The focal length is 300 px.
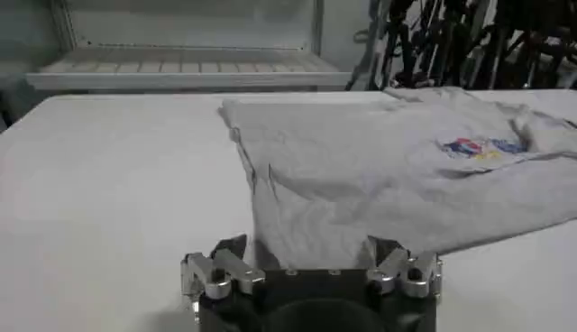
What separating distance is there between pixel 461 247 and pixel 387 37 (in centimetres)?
109.5

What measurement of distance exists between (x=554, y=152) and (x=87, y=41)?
1.321 meters

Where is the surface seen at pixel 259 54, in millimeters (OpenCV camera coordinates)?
(-117, -445, 1148)

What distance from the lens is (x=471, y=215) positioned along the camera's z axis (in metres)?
0.275

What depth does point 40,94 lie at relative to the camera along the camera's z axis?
2.738ft

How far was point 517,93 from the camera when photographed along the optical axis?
705mm

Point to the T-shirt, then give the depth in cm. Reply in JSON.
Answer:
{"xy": [397, 170], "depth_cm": 33.9}

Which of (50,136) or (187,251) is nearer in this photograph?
(187,251)

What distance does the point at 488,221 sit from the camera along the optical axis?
269 mm

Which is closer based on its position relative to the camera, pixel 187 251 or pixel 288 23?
pixel 187 251

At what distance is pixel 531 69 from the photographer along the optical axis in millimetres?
1318

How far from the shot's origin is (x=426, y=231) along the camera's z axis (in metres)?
0.252

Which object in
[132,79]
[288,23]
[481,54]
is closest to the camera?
[132,79]

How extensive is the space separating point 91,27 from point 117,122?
0.887 meters

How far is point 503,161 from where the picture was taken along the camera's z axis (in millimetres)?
382

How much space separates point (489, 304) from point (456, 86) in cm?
145.6

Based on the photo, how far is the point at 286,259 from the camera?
8.47 inches

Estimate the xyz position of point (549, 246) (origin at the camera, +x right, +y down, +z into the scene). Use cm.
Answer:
(22.1, 6.5, 25.1)
